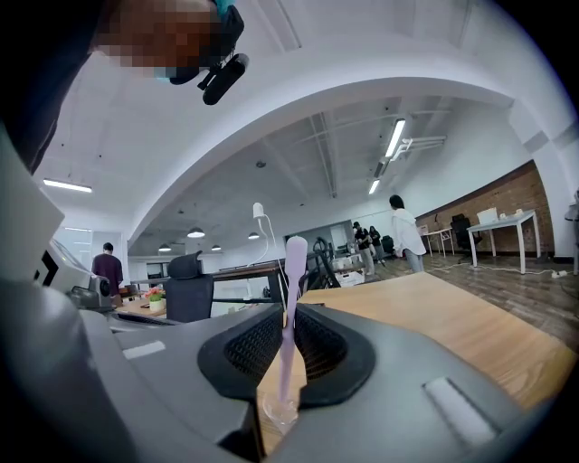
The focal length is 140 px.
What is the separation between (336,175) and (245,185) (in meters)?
2.76

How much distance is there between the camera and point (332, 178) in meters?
4.06

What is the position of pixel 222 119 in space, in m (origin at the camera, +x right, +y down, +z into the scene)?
(-0.724, -1.230, 1.130)

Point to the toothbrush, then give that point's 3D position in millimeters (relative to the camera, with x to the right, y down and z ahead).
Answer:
[294,263], at (3, 21, 98)

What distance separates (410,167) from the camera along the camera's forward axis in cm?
318.8

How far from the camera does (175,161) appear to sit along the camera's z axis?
145.1cm

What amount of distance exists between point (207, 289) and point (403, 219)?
86.66 inches

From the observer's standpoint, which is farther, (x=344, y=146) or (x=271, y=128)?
(x=344, y=146)

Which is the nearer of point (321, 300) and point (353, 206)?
point (321, 300)

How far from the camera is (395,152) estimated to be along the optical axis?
7.464ft

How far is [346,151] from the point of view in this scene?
9.807 ft

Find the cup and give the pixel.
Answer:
[277,413]

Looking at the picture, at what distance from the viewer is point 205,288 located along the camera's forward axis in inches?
25.63

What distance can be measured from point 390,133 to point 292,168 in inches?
101.28

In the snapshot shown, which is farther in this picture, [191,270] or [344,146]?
[344,146]

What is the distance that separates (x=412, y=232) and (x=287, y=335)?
6.920 ft

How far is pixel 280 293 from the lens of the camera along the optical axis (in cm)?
79.3

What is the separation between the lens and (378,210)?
4432mm

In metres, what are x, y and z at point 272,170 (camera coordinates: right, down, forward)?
(-0.424, -1.606, 3.248)
